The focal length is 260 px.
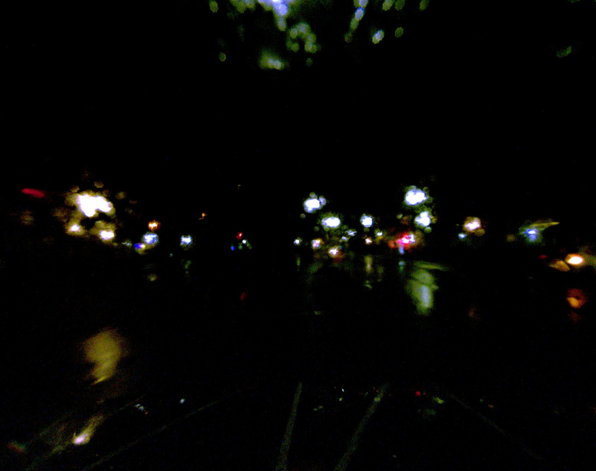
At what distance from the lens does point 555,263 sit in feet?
34.8

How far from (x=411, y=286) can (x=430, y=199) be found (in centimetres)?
6203

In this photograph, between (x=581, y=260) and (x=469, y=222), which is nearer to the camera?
(x=581, y=260)

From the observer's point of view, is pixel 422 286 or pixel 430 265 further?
pixel 430 265

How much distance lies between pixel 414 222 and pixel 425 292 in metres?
63.0

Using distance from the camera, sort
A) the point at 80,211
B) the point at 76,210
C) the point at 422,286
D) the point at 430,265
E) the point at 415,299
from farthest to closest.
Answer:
the point at 430,265 → the point at 76,210 → the point at 80,211 → the point at 422,286 → the point at 415,299

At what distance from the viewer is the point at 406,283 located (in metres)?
10.8

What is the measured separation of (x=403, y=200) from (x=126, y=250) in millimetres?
64218

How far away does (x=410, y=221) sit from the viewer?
203ft

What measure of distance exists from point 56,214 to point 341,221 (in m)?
26.6

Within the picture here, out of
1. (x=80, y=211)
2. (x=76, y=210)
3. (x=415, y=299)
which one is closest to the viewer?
(x=415, y=299)

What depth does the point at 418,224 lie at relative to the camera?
215 feet

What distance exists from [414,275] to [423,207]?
51643mm

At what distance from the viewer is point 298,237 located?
75876 mm

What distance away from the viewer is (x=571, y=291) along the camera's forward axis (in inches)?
321

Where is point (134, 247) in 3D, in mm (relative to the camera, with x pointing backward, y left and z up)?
(-34036, 21466, -1596)

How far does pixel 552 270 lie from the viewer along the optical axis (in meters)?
10.6

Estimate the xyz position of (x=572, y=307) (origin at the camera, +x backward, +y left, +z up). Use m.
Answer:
(-9.96, -10.93, -2.87)

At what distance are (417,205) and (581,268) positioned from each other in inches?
2004

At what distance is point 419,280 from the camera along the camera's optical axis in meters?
11.5

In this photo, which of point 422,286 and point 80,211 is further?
point 80,211

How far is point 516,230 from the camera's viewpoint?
1977 inches

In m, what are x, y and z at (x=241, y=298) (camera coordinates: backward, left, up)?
(-8.59, 1.91, -2.14)
